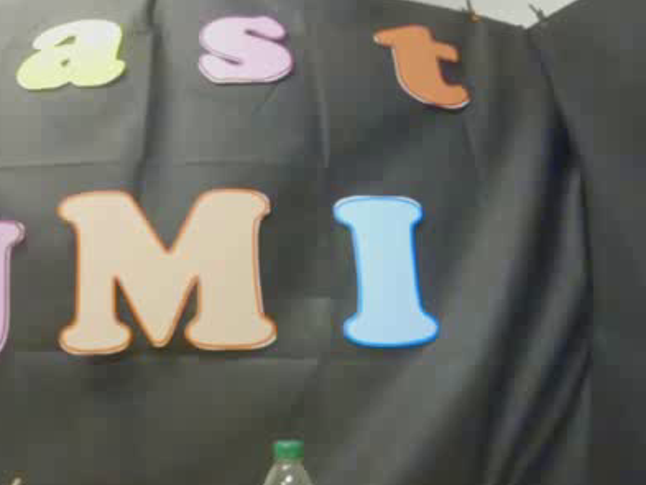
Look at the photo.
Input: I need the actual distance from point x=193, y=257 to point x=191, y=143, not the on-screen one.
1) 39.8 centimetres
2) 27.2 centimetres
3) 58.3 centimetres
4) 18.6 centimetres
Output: 2) 27.2 centimetres
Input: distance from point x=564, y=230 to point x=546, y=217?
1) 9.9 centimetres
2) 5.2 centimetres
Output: 2) 5.2 centimetres
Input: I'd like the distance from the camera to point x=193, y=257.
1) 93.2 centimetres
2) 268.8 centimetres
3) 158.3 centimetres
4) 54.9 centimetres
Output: 1) 93.2 centimetres
